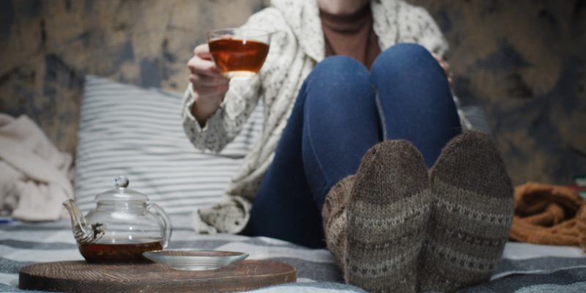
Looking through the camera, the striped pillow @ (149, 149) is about 2.68 meters away.
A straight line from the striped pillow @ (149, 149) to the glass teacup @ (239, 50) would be 1.21 meters long.
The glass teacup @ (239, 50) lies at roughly 1.53 meters from the camera.
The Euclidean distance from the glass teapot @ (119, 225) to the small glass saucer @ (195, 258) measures 0.18 meters.
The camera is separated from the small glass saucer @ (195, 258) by 1.31 meters.
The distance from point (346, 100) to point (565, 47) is 2.03 meters.
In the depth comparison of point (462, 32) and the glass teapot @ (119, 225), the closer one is the glass teapot @ (119, 225).
